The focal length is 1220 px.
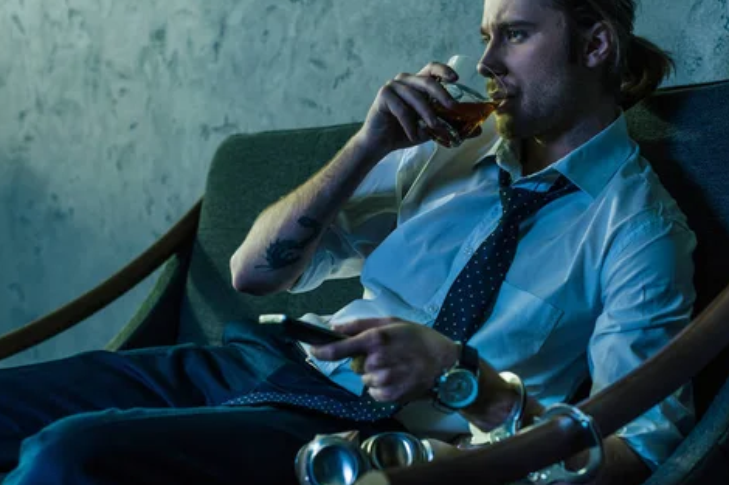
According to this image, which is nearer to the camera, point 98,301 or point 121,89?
point 98,301

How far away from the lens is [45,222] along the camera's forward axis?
3325 millimetres

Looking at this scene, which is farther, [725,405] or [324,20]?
[324,20]

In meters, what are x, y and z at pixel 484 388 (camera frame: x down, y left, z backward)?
(0.16, -0.13, -1.34)

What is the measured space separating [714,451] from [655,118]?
1.89 ft

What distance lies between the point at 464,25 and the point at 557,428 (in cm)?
124

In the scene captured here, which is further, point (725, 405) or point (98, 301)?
point (98, 301)

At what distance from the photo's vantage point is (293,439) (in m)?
1.45

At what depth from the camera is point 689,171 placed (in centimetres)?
167

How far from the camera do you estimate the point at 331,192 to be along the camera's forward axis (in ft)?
5.92

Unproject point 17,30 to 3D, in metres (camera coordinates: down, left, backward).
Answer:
(-0.58, 0.94, -3.34)

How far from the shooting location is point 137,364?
1.84 metres

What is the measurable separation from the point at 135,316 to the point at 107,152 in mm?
958

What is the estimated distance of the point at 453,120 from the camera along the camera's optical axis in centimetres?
163

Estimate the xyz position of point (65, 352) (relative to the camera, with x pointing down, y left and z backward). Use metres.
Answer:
(0.30, 0.81, -3.30)

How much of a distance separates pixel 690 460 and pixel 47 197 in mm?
2350

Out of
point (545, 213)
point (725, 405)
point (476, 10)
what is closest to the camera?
point (725, 405)

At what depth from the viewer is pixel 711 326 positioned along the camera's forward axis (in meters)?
1.33

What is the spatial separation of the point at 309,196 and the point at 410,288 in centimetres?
21

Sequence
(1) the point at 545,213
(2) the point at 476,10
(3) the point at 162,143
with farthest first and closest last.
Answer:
1. (3) the point at 162,143
2. (2) the point at 476,10
3. (1) the point at 545,213

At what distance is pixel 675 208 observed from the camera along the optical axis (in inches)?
62.9

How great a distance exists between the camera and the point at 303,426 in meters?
1.49

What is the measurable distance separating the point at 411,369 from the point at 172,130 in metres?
1.74
